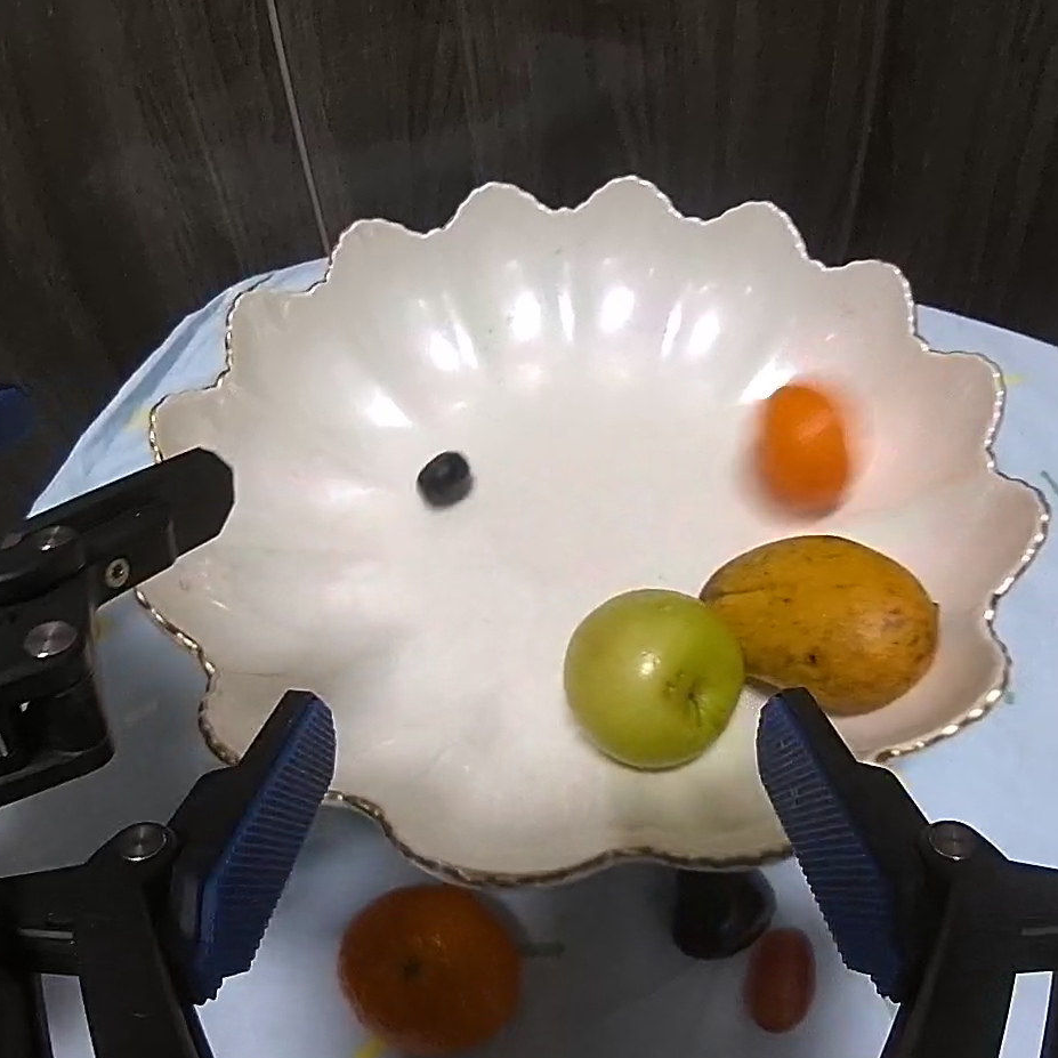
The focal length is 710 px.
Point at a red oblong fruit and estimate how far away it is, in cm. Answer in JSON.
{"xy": [777, 983], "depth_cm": 14.3}
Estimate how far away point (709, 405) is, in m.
0.282
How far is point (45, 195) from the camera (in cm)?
32.7
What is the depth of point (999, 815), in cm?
17.0
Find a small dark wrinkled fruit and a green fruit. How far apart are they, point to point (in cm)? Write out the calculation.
Small dark wrinkled fruit: at (720, 915), depth ~ 15.1 cm
Green fruit: at (651, 663), depth ~ 16.6 cm
Offset in the image plane ~ 6.6 cm
Depth offset = 16.6 - 15.1 = 1.5 cm
Distance = sqrt(offset in the image plane**2 + depth offset**2) = sqrt(6.6**2 + 1.5**2) = 6.8 cm
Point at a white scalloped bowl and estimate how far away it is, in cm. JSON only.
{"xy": [600, 349], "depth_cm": 29.7}
